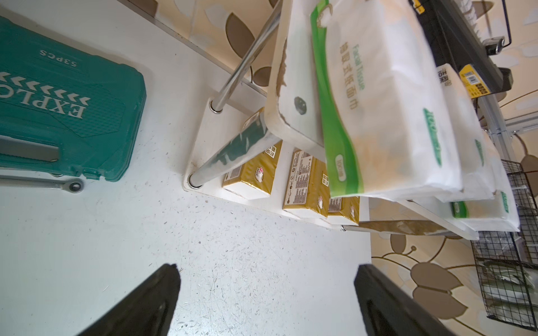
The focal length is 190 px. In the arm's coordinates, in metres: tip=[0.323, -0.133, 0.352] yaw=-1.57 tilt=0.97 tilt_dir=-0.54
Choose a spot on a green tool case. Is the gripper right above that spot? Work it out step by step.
Green tool case: at (58, 101)
Spot straight below the gripper: (160, 244)
Offset right in the image ≈ -0.169 m
Offset up in the image ≈ 0.188 m
Image right, in the arm's axes = (cos(yaw), sin(yaw)) = (cos(-1.57), sin(-1.57)) = (0.001, -1.000)
Image up, in the arm's axes = (-sin(yaw), cos(yaw)) = (1.000, 0.001)
Move = offset right × image right + offset up × image up = -0.169 × (0.001, -1.000) + 0.188 × (1.000, 0.001) = (0.188, 0.169) m
Target = tip + move = (0.323, -0.133) + (0.188, 0.169) = (0.511, 0.036) m
Length of the move = √(0.188² + 0.169²) = 0.253 m
Lined up (within 0.02 m)? 0.253 ≥ 0.02, so no
